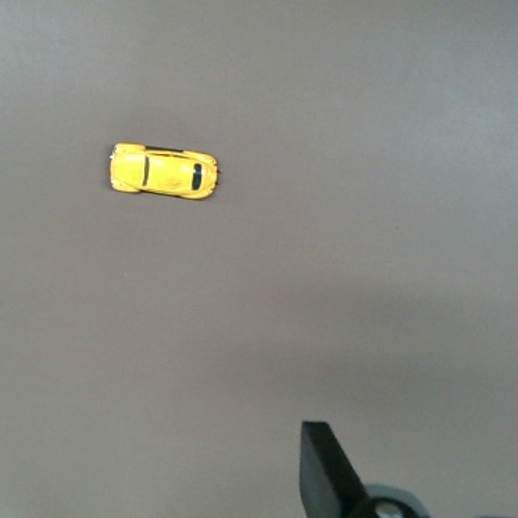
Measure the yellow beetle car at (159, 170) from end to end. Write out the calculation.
Real span ≈ 10.6 cm
Opposite edges: (110, 166), (217, 176)
Span in pixels = √((217 − 110)² + (176 − 166)²) = 107 px
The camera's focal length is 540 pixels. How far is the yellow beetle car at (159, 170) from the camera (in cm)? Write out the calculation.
Distance from the camera = focal length × real span / span in pixels = 540 × 10.6 / 107 = 53.5 cm
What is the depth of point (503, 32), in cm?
52.6
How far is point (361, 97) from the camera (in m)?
0.539
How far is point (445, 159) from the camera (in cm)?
54.8
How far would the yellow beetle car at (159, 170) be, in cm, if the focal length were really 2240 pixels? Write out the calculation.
Distance from the camera = focal length × real span / span in pixels = 2240 × 10.6 / 107 = 221.9 cm
